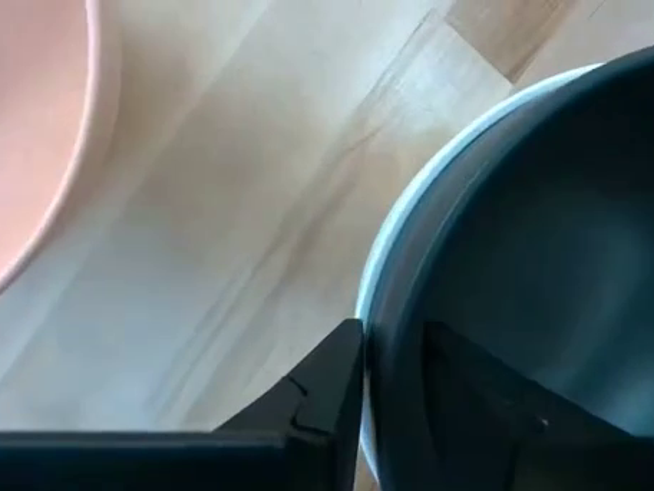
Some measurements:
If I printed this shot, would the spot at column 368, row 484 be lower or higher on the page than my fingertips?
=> Lower.
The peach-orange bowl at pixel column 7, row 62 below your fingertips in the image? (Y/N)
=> N.
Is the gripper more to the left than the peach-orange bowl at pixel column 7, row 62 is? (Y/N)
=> N.
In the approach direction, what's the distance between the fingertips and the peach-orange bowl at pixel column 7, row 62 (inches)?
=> About 2.8 inches.
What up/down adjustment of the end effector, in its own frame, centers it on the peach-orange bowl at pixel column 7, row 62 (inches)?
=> Up by 2.6 inches.
